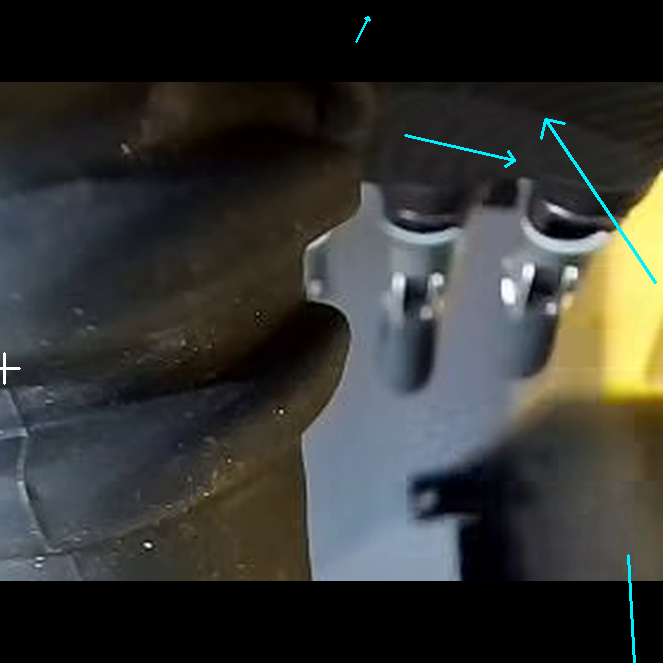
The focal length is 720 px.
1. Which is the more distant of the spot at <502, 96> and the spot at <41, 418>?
The spot at <502, 96>, it's more distant.
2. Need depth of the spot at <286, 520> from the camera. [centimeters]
Maybe 7.7 cm.
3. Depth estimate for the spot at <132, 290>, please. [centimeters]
5.5 cm from the camera.
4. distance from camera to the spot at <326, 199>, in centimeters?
Depth: 6.7 cm.
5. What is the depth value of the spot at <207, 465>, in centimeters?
The depth is 6.3 cm.
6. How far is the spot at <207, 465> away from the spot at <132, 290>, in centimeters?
Somewhere around 1.7 cm.
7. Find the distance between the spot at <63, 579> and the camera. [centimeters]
Its depth is about 6.4 cm.
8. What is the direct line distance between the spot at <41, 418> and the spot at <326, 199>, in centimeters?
My estimate is 3.1 cm.
